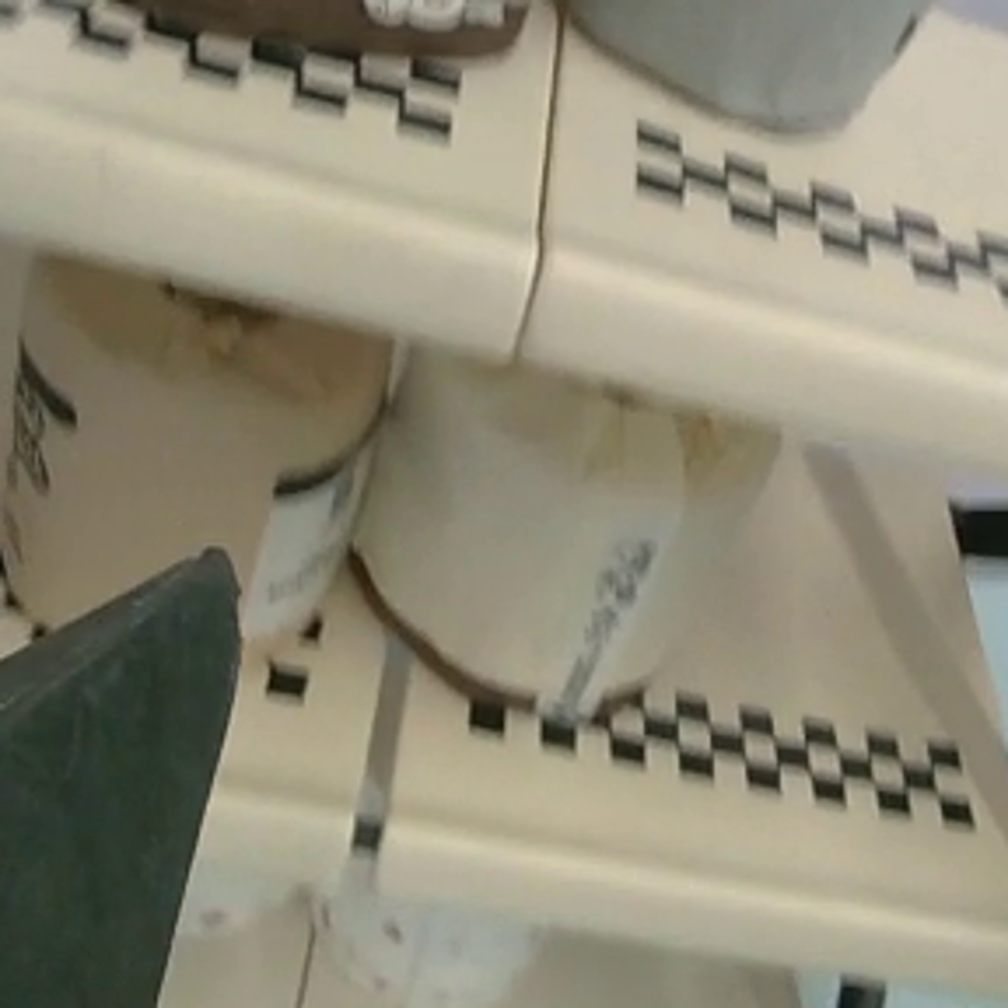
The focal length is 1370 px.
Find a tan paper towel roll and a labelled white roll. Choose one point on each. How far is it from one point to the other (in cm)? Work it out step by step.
Tan paper towel roll: pixel (551, 519), depth: about 40.3 cm
Labelled white roll: pixel (187, 421), depth: about 37.6 cm
Difference across the image: about 10.3 cm
Depth difference = 40.3 - 37.6 = 2.7 cm
Distance = sqrt(difference across the image^2 + depth difference^2) = sqrt(10.3^2 + 2.7^2) = 10.6 cm
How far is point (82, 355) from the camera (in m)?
0.370
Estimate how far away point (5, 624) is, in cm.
42.3
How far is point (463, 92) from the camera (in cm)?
33.9
